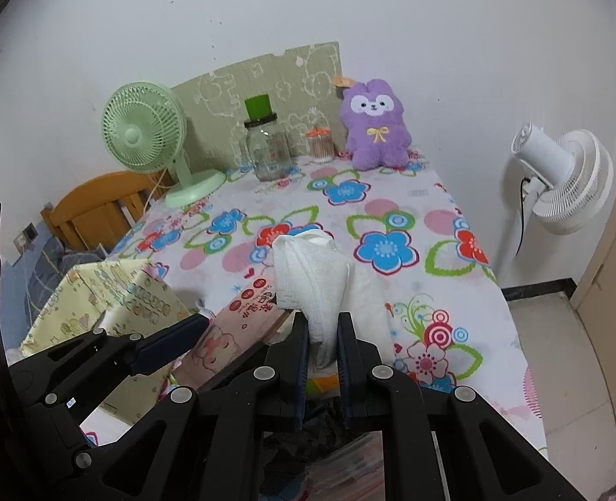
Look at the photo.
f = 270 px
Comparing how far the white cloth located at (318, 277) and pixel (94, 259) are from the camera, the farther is pixel (94, 259).
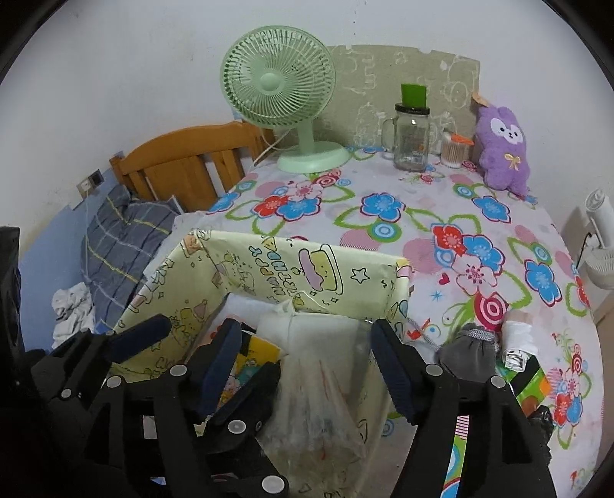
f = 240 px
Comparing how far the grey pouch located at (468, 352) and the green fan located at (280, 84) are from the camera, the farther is the green fan.
